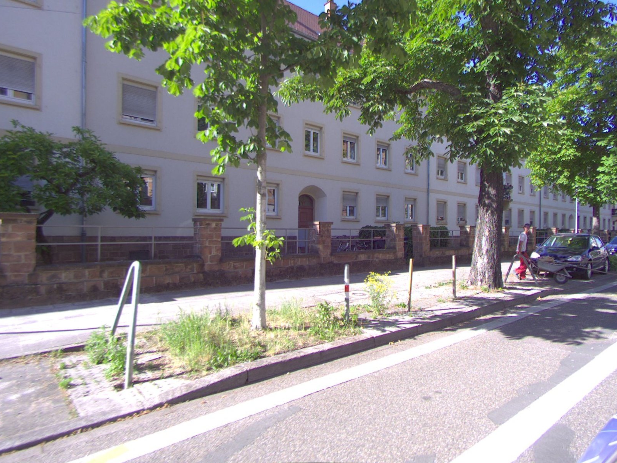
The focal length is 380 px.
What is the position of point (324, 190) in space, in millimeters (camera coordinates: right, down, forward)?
(829, -2001, 19395)

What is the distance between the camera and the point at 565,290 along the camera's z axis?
32.2ft

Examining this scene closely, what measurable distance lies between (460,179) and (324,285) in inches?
850

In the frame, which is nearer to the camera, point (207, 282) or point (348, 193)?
point (207, 282)

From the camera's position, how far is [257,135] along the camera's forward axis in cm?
519

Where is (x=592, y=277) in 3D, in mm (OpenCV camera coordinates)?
(9221, 1457, 12210)

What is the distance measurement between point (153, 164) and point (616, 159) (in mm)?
17916

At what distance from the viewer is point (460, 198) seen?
27657 mm

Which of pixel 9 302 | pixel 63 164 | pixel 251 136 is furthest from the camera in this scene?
pixel 63 164

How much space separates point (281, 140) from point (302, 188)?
503 inches

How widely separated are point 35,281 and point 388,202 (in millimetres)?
18679

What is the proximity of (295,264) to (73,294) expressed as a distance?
528 centimetres

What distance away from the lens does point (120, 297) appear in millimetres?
7758

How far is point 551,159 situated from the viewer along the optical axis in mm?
18391

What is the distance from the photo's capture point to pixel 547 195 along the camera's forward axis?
38.2m

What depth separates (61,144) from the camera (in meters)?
10.2

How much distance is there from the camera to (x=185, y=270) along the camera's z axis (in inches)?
345

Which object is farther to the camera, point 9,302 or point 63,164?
point 63,164

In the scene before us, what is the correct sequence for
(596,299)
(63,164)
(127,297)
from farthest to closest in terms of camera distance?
(63,164) > (596,299) > (127,297)

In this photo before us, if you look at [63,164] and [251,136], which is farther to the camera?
[63,164]

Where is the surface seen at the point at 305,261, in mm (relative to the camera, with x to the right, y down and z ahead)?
(-66, 809, 10943)

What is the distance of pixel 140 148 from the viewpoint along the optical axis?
1383cm

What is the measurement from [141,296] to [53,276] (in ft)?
5.06
